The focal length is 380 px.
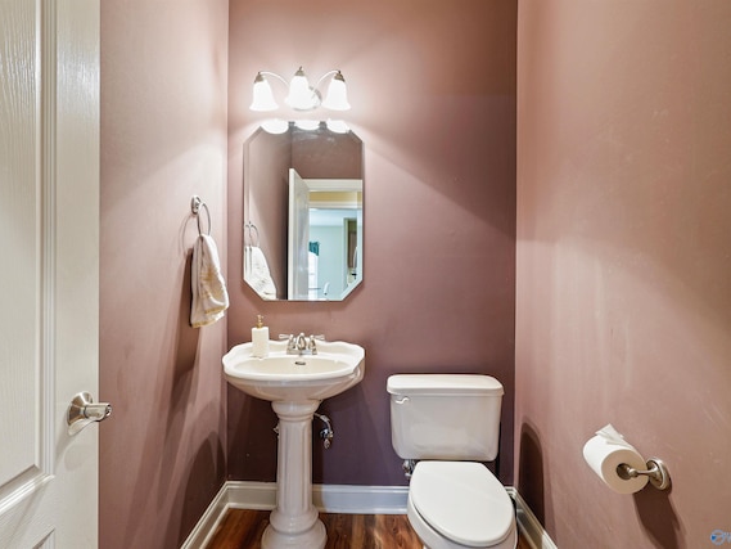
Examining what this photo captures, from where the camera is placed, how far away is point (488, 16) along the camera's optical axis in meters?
1.87

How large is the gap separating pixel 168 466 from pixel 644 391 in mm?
1496

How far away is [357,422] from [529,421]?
0.79 m

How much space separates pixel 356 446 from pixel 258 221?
122 centimetres

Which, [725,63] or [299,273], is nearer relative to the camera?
[725,63]

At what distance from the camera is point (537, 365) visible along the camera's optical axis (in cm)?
165

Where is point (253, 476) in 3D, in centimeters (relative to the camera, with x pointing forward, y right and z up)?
(190, -56, -101)

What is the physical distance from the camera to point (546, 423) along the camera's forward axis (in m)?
1.55

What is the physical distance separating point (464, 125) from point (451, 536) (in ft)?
5.54

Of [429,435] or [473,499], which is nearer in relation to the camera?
[473,499]

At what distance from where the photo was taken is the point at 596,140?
48.3 inches

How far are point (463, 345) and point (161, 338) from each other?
51.9 inches

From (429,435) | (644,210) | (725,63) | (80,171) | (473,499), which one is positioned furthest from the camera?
(429,435)

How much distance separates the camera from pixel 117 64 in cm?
105

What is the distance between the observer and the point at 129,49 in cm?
110

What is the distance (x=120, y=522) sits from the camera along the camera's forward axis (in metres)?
1.07

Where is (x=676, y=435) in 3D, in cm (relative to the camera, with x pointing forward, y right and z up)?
(90, 71, -37)

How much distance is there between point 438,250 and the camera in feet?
6.17

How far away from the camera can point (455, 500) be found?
4.37 ft

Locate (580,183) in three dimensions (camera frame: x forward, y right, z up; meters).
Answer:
(1.33, 0.73, 0.31)

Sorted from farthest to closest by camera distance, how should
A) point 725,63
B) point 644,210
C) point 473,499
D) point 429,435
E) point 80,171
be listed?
1. point 429,435
2. point 473,499
3. point 644,210
4. point 725,63
5. point 80,171

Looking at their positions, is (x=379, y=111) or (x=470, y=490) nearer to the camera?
(x=470, y=490)

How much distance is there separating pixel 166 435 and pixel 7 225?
3.38 feet
